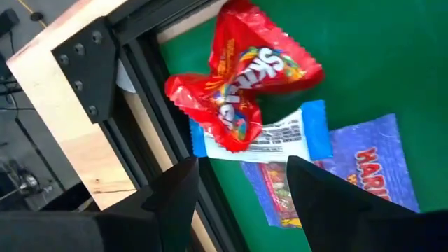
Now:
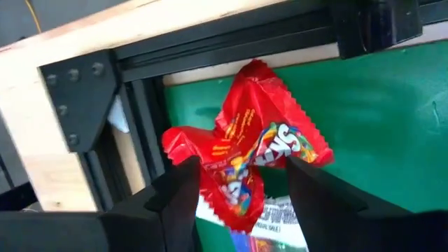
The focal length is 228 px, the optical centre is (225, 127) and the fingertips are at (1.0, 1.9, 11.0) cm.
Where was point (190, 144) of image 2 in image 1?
[186, 84]
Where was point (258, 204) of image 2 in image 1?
[256, 128]
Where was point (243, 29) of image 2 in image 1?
out of view
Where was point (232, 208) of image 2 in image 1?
[231, 134]
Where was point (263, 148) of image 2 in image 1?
[242, 69]
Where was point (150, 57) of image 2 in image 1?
[138, 14]
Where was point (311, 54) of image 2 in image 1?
out of view
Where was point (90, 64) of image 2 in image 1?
[90, 34]
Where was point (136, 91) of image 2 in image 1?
[135, 52]
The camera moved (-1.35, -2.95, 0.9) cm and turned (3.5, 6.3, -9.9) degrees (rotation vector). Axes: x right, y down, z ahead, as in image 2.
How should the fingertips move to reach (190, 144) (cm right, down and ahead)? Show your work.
In image 1: (186, 84)
Lens distortion: small
With the camera's turn undone = (186, 84) rotated by (-3.5, -6.3, 9.9) degrees = (167, 89)
Disparity in y = 89 - 144 = -55 px
Pixels from centre = 89 - 127 = -38 px
Depth = (focal length · move down - pixels from centre · move ahead) / disparity = (228 · (-2.95) - (-38) · 0.9) / (-55) = (-672.6 - (-34.2)) / (-55) = -638.4 / (-55) = 11.6 cm
Right of the camera = (x - centre x) · depth / focal length = (190 - 225) · 11.6 / 228 = -1.8 cm
Down from the camera = (y - centre y) · depth / focal length = (144 - 127) · 11.6 / 228 = 0.9 cm
Offset = (right, down, depth) - fingertips = (-1.8, 0.9, 11.6) - (1.0, 1.9, 11.0) = (-2.8, -1.0, 0.6) cm
Between the fingers? maybe
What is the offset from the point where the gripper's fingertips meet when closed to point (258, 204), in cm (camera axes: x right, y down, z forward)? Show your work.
In image 1: (256, 128)
Lens distortion: small
With the camera's turn undone = (256, 128) rotated by (-3.5, -6.3, 9.9) degrees = (229, 145)
Disparity in y = 145 - 204 = -59 px
Pixels from centre = 145 - 127 = 18 px
Depth = (focal length · move down - pixels from centre · move ahead) / disparity = (228 · (-2.95) - 18 · 0.9) / (-59) = (-672.6 - 16.2) / (-59) = -688.8 / (-59) = 11.7 cm
Right of the camera = (x - centre x) · depth / focal length = (258 - 225) · 11.7 / 228 = 1.7 cm
Down from the camera = (y - centre y) · depth / focal length = (204 - 127) · 11.7 / 228 = 4.0 cm
Offset = (right, down, depth) - fingertips = (1.7, 4.0, 11.7) - (1.0, 1.9, 11.0) = (0.7, 2.1, 0.7) cm
Between the fingers? no
